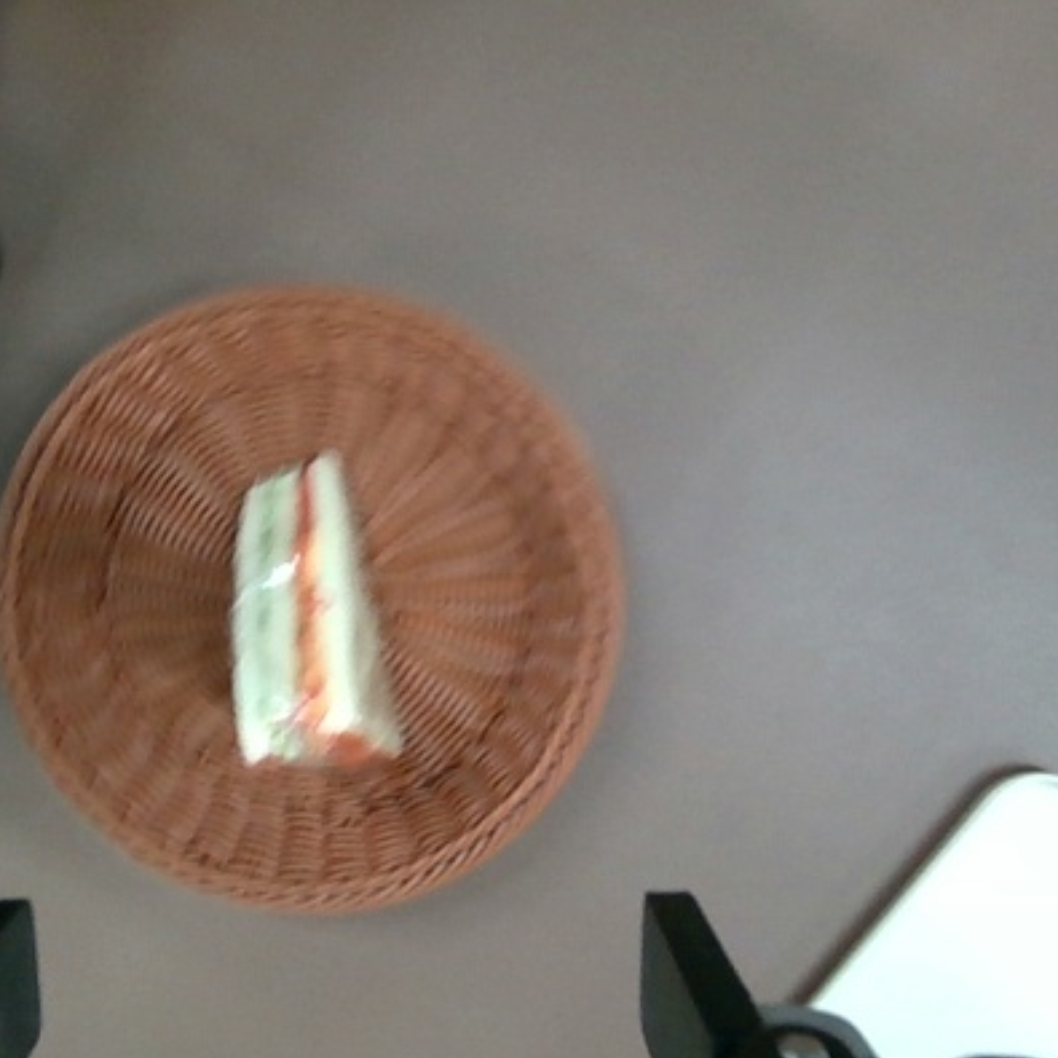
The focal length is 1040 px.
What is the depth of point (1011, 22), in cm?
50.1
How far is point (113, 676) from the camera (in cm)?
52.4
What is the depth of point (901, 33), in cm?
50.3
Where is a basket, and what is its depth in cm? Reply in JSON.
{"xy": [494, 770], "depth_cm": 50.7}
